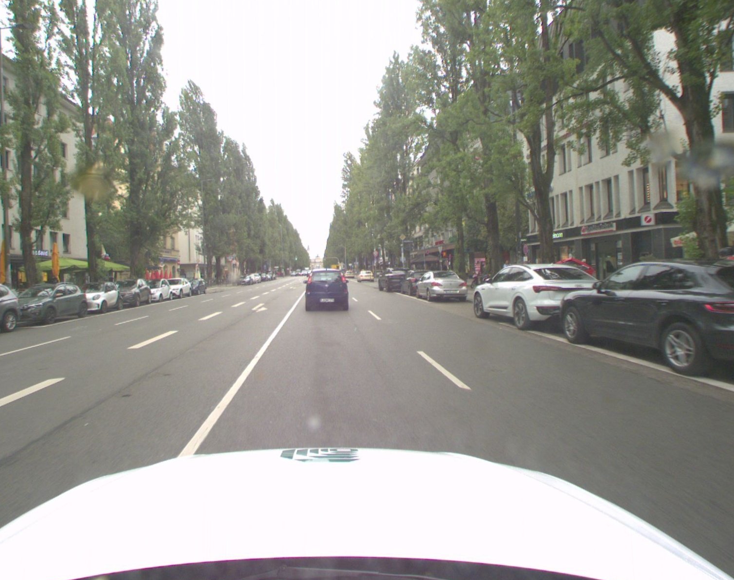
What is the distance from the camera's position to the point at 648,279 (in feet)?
26.6

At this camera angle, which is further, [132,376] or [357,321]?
[357,321]

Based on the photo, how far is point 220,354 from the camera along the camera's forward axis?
339 inches

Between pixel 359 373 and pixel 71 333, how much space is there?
10536 mm

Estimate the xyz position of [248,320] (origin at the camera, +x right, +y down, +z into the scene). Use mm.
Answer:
(-3877, 941, 14944)

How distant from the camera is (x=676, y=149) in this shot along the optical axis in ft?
46.2

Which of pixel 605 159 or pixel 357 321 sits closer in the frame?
pixel 357 321

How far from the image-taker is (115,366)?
762cm

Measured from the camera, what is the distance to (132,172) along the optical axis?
38614mm

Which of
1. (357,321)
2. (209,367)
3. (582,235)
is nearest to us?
(209,367)

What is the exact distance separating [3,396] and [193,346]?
388 centimetres

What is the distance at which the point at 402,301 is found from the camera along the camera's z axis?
2285 centimetres

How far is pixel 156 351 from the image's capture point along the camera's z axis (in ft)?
30.1

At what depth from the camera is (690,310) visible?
6916 mm

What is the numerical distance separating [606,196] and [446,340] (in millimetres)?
25201

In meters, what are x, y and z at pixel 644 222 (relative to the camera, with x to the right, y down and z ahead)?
(14.09, -3.53, 26.31)

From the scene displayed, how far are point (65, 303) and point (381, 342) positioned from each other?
14.6 meters

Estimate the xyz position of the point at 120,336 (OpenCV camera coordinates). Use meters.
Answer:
(-6.56, 1.22, 11.90)

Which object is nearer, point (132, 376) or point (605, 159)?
point (132, 376)

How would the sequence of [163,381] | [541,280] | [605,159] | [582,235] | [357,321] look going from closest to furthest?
[163,381] < [541,280] < [357,321] < [605,159] < [582,235]

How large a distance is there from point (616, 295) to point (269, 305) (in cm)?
1521

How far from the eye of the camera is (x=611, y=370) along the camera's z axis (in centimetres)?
722

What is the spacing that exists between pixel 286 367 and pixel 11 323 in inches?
509
